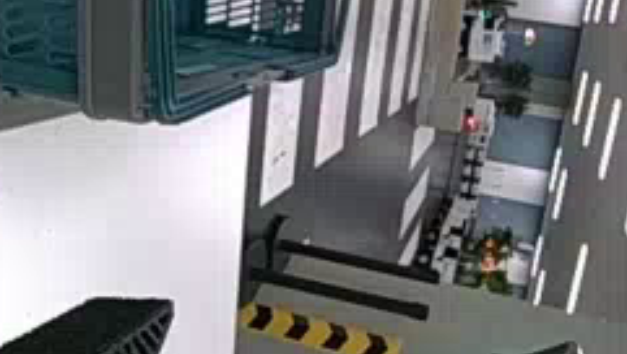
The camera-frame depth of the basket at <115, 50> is 0.28 m.
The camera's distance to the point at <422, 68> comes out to 6.54 m.
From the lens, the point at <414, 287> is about 3.34 m away.
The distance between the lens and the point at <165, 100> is 0.29 m.
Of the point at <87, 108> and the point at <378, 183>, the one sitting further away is the point at <378, 183>.
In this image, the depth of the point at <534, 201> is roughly 11.77 m.
